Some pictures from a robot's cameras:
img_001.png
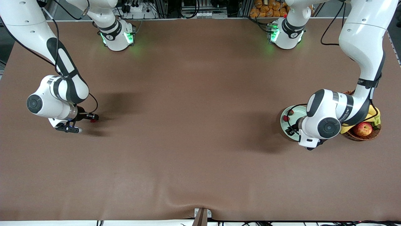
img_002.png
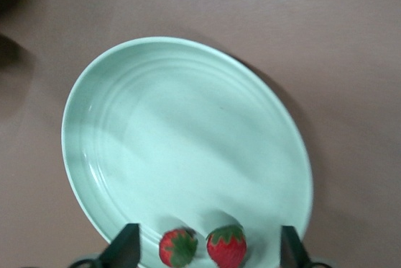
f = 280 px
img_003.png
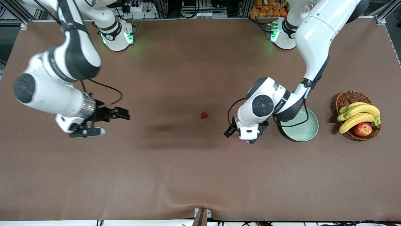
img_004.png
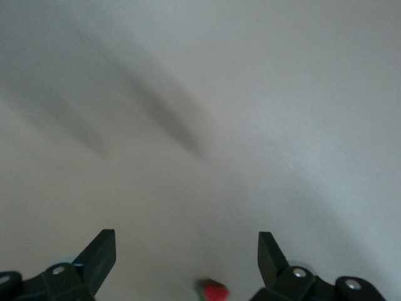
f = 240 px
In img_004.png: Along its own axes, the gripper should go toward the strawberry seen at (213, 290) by 2 cm right and 11 cm down.
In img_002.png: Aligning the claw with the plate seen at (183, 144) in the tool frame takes 2 cm left and 5 cm up.
